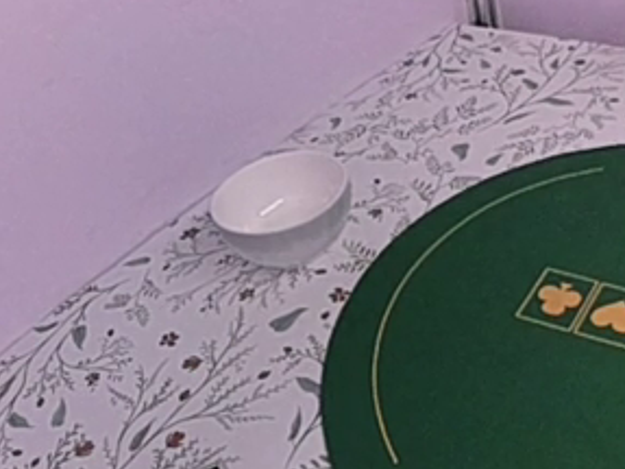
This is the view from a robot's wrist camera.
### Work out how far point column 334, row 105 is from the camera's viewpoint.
Point column 334, row 105 has a depth from the camera of 852 mm.

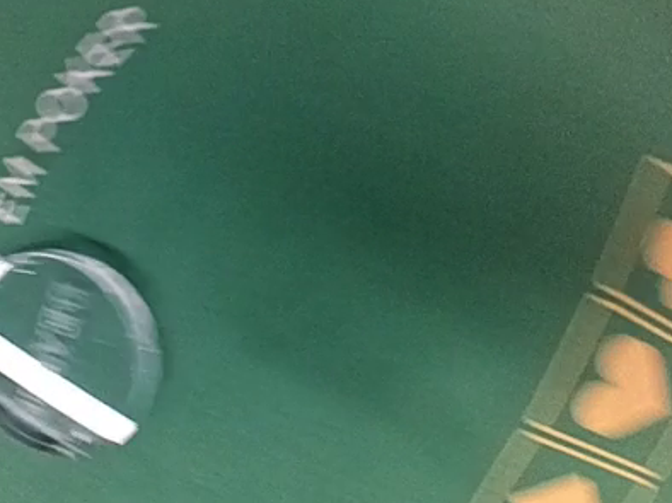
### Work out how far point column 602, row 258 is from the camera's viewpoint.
Point column 602, row 258 has a depth from the camera of 163 mm.

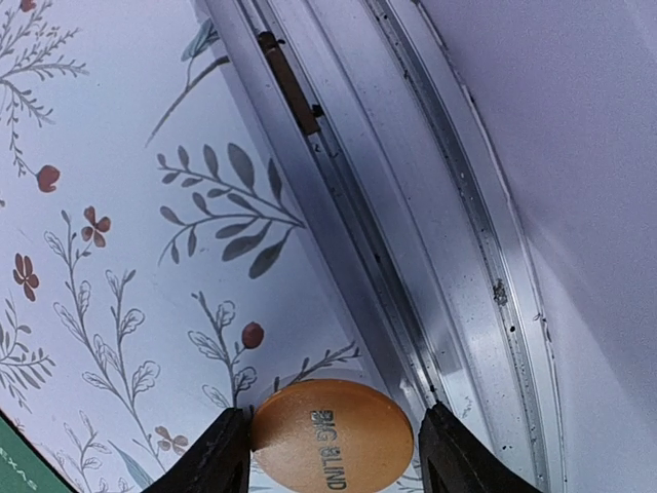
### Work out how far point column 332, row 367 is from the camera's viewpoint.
Point column 332, row 367 has a depth from the camera of 87 mm.

